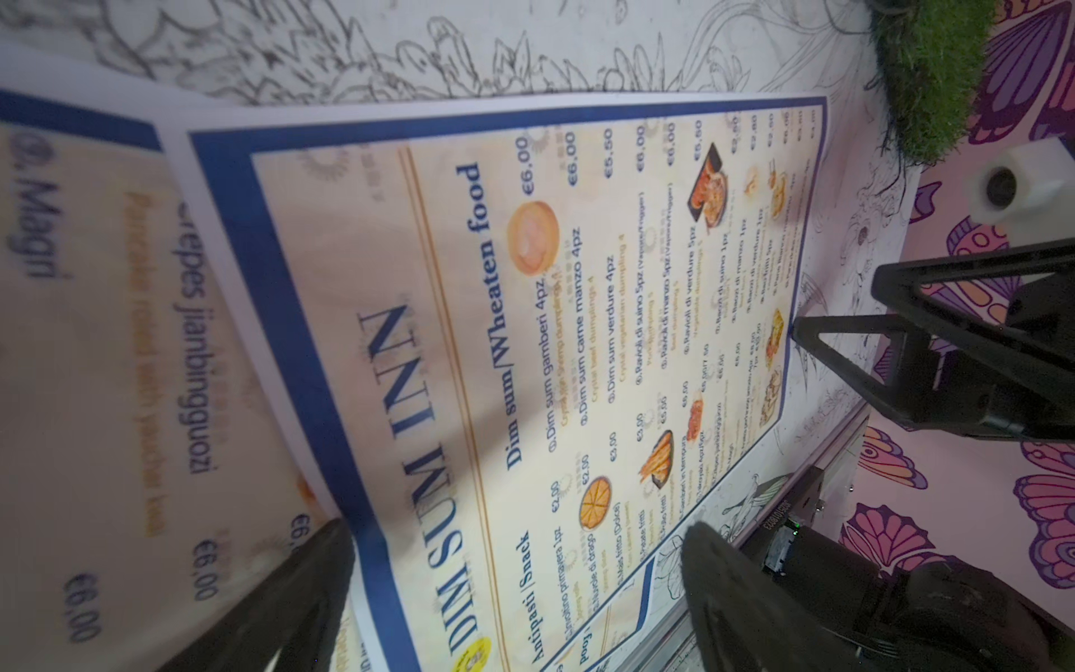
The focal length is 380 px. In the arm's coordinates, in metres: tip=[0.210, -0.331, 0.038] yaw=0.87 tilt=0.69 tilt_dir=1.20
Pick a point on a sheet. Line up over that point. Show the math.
Sheet: pixel (509, 281)
Where the gripper would land: (464, 485)
Offset right in the image ≈ 0.017 m
Offset up in the image ≈ 0.057 m
Image right, in the arm's axes = (cos(yaw), sin(yaw)) = (cos(0.87), sin(0.87)) = (0.645, 0.764)
Image up, in the arm's axes = (-sin(yaw), cos(yaw)) = (-0.764, 0.645)
Move = offset right · image right + offset up · image up = 0.017 · (0.645, 0.764) + 0.057 · (-0.764, 0.645) = (-0.033, 0.050) m
Goal = tip + move = (0.210, -0.331) + (-0.033, 0.050) = (0.177, -0.281) m
Length of the move = √((-0.033)² + 0.050²) = 0.060 m
Lined up to begin with (within 0.02 m)? 0.060 ≥ 0.02, so no
